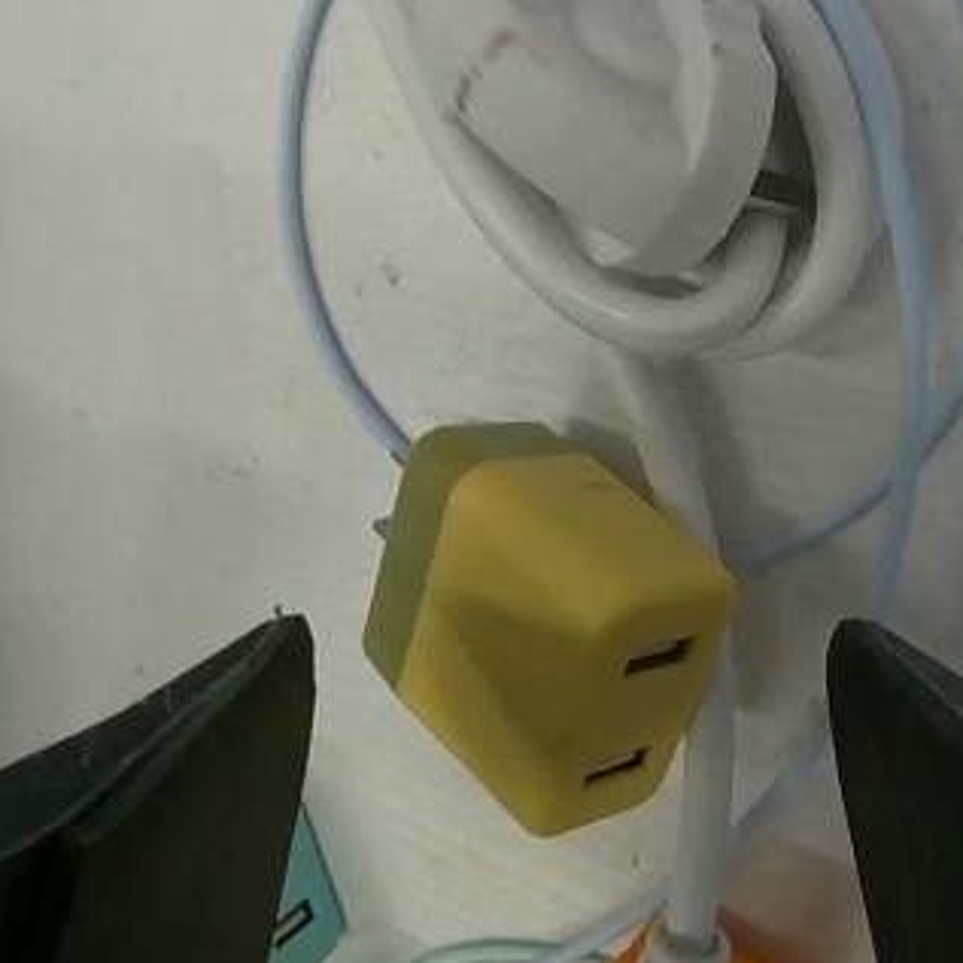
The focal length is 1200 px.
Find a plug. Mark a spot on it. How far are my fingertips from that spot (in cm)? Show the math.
Where the fingertips would meet: at (568, 649), depth ≈ 14.9 cm
Plug: at (545, 606), depth ≈ 14.8 cm
Forward = object depth - fingertip depth = 14.8 - 14.9 = -0.1 cm
Right of the fingertips ≈ -0.3 cm
Down from the fingertips ≈ -0.5 cm
Distance = √(forward² + right² + down²) = √((-0.1)² + (-0.3)² + (-0.5)²) = 0.6 cm
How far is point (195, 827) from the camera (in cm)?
10.6
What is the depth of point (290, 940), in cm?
22.2
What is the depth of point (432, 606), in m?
0.164
